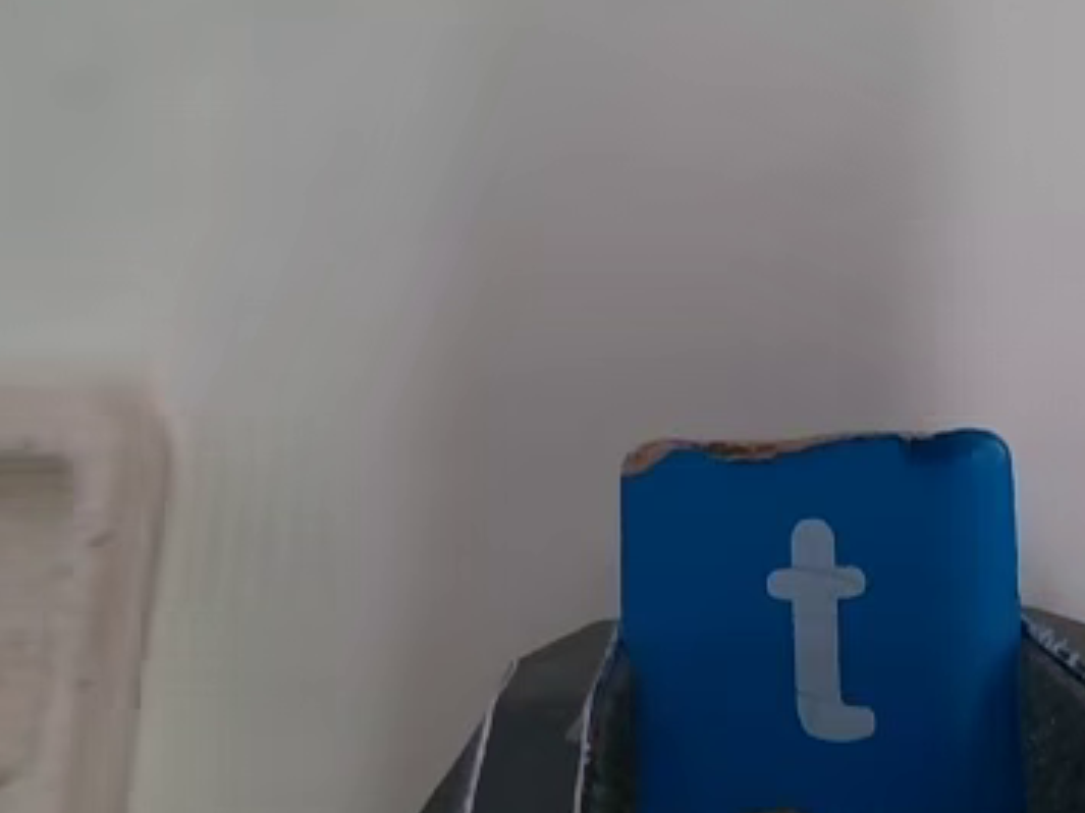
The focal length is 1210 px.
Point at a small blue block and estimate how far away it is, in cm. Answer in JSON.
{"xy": [820, 594], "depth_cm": 9.4}
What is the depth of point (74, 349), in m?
0.128
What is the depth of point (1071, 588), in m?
0.108
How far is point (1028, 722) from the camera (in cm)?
9.0
